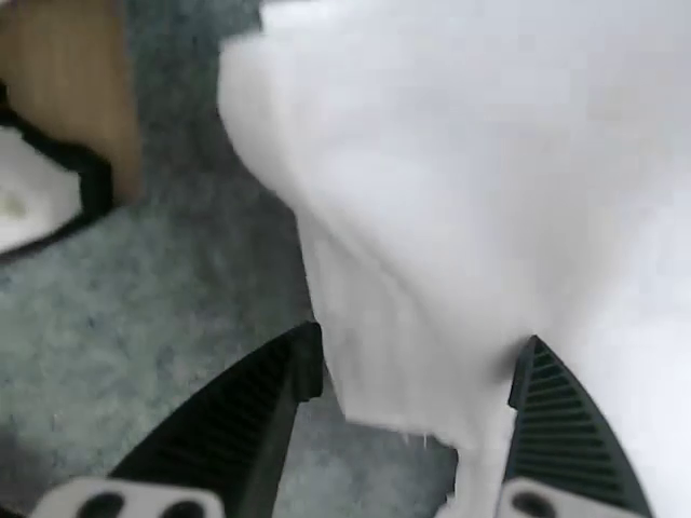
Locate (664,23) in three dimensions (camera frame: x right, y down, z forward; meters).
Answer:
(0.077, -0.056, 0.117)

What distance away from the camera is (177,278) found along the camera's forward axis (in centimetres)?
14.4

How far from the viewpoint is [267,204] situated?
0.135 metres

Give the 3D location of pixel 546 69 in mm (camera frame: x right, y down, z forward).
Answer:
(50, -46, 121)

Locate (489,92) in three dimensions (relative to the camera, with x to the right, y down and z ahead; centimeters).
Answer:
(3.7, -4.1, 12.3)

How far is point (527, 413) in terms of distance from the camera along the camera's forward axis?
0.097 metres

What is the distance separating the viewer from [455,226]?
0.135 meters

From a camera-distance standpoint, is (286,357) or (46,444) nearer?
(286,357)

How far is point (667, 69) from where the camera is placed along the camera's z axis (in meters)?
0.121

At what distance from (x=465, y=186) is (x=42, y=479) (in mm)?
181

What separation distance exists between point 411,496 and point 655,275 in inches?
4.55

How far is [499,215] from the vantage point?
136 mm

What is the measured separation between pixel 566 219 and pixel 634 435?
0.091 meters

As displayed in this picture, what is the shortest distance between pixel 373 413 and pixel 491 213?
79 millimetres

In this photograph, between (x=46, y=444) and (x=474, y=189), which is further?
(x=46, y=444)

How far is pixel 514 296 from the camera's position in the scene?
13.8cm

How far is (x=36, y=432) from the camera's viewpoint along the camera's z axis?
168 millimetres

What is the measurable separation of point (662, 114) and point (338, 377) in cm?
11.8

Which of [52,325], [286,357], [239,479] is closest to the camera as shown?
[239,479]

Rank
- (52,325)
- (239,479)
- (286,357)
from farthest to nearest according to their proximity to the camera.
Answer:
(52,325), (286,357), (239,479)

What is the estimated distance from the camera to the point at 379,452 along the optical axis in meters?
0.176

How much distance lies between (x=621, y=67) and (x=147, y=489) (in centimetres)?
13.5

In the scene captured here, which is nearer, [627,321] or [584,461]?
[584,461]
